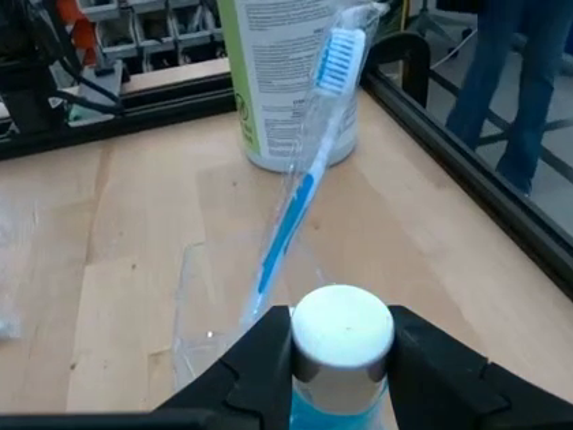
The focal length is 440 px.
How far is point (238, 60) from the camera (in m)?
0.343
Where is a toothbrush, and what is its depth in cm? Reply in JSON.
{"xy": [341, 56], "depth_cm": 18.5}
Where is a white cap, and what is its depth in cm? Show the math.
Pixel: (341, 318)
Edge pixels: (343, 285), (343, 414)
Size in the image = 414 - 285 = 129 px
Physical size: about 2.7 cm
Distance from the camera = focal length * physical size / size in the image = 440 * 2.7 / 129 = 9.2 cm
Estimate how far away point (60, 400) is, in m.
0.247
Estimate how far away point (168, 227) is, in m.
0.356
